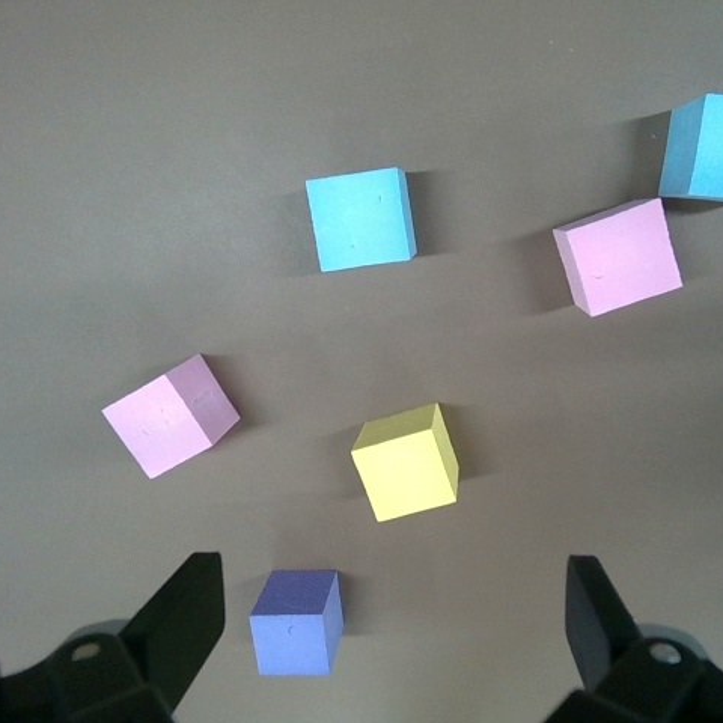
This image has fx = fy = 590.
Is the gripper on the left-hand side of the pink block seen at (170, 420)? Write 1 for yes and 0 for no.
0
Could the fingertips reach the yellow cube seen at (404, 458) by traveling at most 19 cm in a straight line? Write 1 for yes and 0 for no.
0
